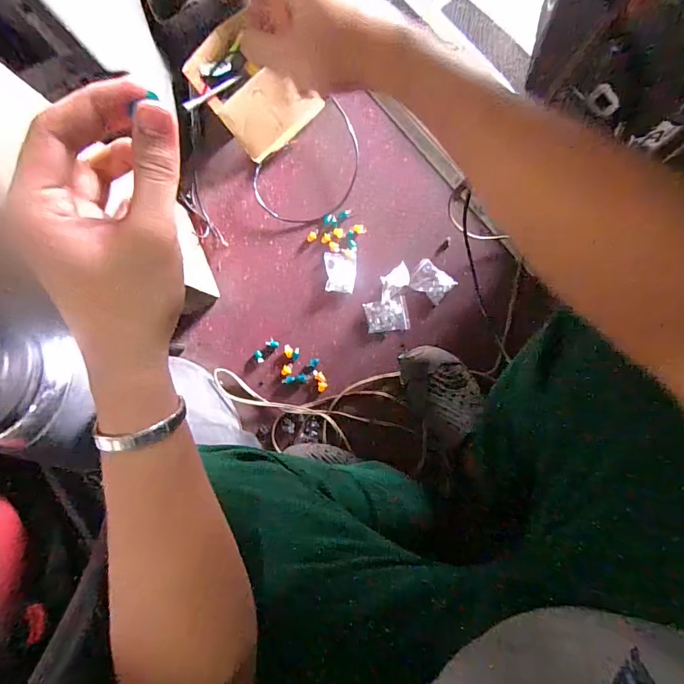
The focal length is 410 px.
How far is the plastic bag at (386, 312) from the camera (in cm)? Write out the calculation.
Endpoints: (366, 321), (408, 312)
Real span ≈ 7.8 cm
Apparent span = √((408 − 366)² + (321 − 312)²) = 43 px
Distance = focal length × real span / apparent span = 410 × 7.8 / 43 = 74.4 cm
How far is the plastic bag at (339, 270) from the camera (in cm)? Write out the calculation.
Endpoints: (339, 253), (339, 293)
Real span ≈ 7.5 cm
Apparent span = 293 − 253 = 40 px
Distance = focal length × real span / apparent span = 410 × 7.5 / 40 = 76.9 cm
